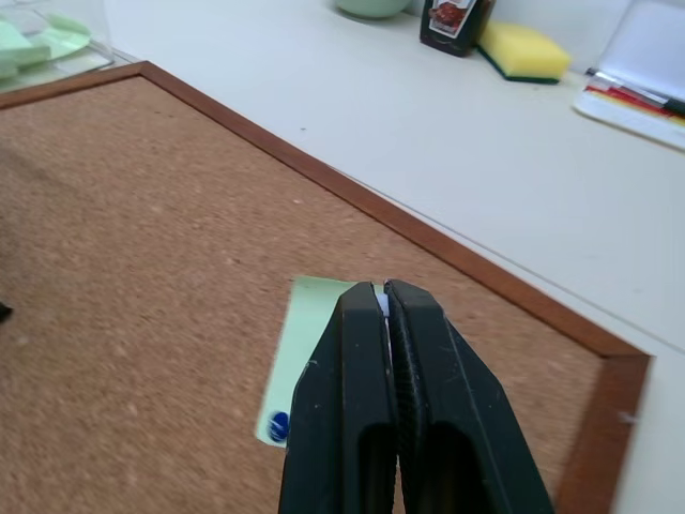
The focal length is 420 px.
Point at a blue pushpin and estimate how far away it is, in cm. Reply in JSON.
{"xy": [279, 425], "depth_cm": 14.7}
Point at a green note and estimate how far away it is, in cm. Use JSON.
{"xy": [315, 295], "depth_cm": 19.4}
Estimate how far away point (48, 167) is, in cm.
23.2
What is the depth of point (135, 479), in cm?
13.1
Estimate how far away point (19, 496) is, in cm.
12.4
